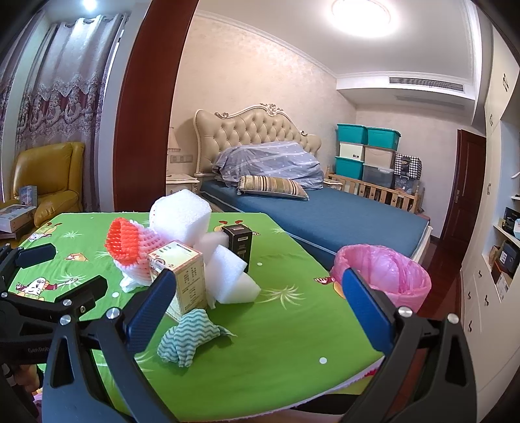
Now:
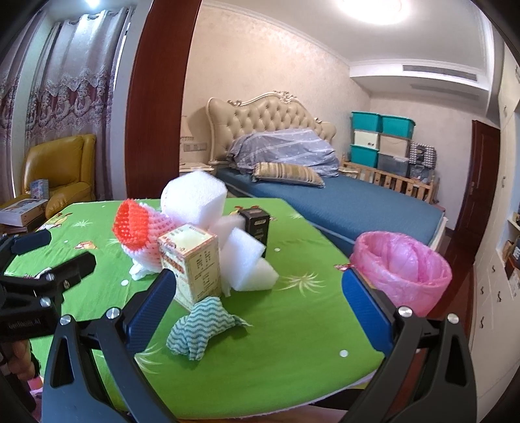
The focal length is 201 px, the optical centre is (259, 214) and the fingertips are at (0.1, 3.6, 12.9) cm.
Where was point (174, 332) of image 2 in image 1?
[164, 341]
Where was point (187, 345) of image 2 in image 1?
[176, 353]
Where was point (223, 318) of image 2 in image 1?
[209, 328]
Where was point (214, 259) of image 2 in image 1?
[199, 275]
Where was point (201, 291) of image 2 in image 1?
[188, 304]
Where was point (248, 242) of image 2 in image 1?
[231, 259]
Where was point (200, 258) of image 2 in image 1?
[186, 273]
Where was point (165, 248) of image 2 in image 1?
[155, 264]
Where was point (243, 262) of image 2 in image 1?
[227, 277]
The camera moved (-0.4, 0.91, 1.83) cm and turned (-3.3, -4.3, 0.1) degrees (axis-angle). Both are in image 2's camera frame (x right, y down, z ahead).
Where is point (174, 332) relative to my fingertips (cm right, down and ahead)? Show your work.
In image 1: (164, 341)
Lens distortion: too large to triangulate
Depth ≈ 16.7 cm
Right of the camera ≈ -8.8 cm
Down from the camera ≈ 12.1 cm
Offset = (right, down, depth) − fingertips = (-8.8, 12.1, 16.7) − (0.1, 3.6, 12.9) = (-8.9, 8.5, 3.8) cm
Between the fingers? no
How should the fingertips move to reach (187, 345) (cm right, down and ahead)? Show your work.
In image 1: (176, 353)
Lens distortion: too large to triangulate
Depth ≈ 15.8 cm
Right of the camera ≈ -7.2 cm
Down from the camera ≈ 12.9 cm
Offset = (right, down, depth) − fingertips = (-7.2, 12.9, 15.8) − (0.1, 3.6, 12.9) = (-7.3, 9.3, 2.9) cm
Between the fingers? no
